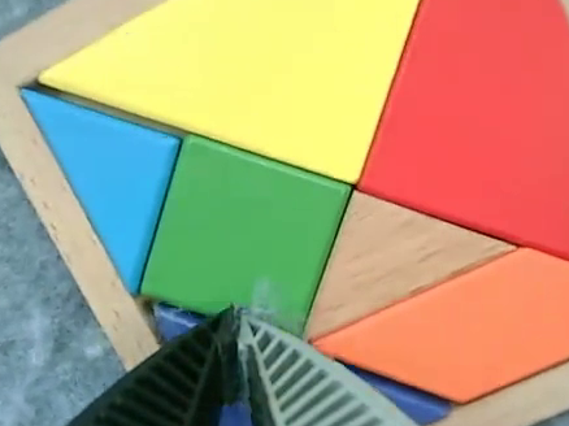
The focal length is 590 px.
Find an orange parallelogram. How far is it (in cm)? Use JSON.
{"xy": [500, 317], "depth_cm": 12.0}
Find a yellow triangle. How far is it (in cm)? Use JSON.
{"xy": [272, 40], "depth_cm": 11.6}
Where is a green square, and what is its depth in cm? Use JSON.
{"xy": [240, 229], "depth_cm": 12.1}
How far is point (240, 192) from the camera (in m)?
0.120
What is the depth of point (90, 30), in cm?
11.9
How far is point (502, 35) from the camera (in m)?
0.113
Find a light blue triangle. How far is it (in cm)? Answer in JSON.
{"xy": [109, 169], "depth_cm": 12.2}
